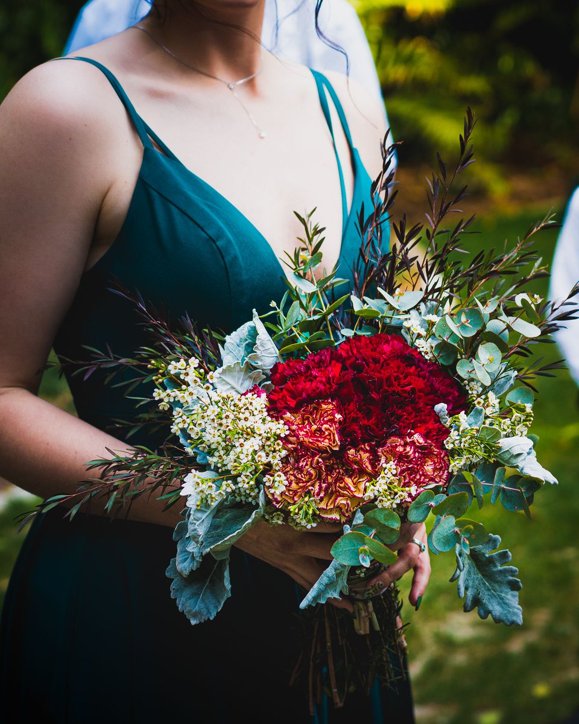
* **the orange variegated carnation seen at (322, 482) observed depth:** 85.7 cm
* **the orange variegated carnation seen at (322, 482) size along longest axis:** 7.0 cm
